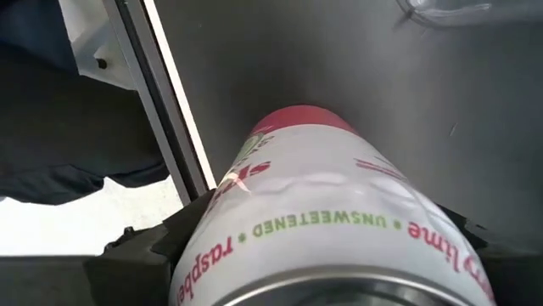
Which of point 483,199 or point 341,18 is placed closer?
point 341,18

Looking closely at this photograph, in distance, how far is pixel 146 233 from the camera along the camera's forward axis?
68mm

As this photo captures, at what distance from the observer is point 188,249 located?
61 millimetres

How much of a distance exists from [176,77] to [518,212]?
212 mm

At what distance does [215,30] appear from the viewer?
0.141 metres

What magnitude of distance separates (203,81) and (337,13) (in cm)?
7.7

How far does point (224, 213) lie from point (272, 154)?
0.082 feet

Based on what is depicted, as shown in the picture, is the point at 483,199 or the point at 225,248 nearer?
the point at 225,248

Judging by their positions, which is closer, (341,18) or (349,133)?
(349,133)

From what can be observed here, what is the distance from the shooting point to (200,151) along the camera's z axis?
0.526 ft

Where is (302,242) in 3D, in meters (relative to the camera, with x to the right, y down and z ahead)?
(0.005, 0.016, 0.048)

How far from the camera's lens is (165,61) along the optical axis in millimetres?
144

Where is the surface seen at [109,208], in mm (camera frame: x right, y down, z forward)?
(-610, 200, 997)

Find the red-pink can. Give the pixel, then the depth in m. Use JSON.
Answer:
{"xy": [327, 212], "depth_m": 0.053}

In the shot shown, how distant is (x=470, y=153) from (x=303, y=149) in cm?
12.6

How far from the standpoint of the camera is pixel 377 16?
13.4 centimetres

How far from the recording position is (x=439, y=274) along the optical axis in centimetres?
4.5

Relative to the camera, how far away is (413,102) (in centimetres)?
14.6
